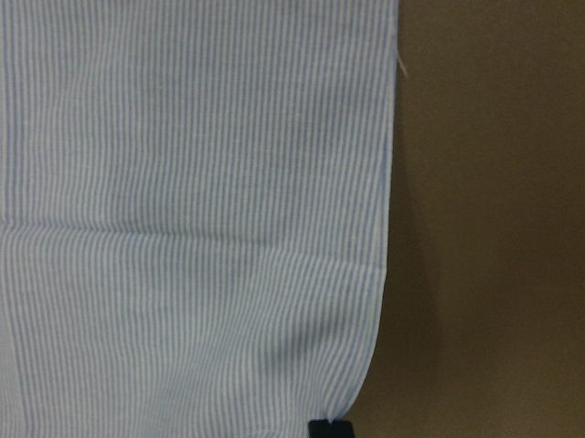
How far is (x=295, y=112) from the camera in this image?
160 millimetres

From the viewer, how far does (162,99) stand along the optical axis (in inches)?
6.53

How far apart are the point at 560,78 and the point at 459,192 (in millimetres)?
53

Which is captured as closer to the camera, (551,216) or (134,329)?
(551,216)

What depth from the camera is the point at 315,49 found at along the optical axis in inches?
6.21

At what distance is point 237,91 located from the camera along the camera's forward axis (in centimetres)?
16.2

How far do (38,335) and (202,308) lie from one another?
0.07 metres

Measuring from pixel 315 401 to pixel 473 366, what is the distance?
0.210 feet

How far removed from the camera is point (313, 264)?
16.5 centimetres

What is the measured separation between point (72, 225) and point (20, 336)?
5.6 centimetres

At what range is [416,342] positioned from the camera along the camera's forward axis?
0.549 ft

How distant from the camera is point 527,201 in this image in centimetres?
15.7

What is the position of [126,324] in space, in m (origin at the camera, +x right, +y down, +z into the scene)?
(-0.070, 0.045, 0.177)

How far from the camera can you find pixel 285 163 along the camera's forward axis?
164 millimetres

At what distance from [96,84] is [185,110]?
0.04 meters

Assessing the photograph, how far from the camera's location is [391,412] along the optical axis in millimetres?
172

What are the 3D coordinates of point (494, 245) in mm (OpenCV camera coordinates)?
(76, 11, 160)

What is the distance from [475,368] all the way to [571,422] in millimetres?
42

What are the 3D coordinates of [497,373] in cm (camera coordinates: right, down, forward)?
(8.0, 6.1, 16.5)

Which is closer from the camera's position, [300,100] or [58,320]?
[300,100]
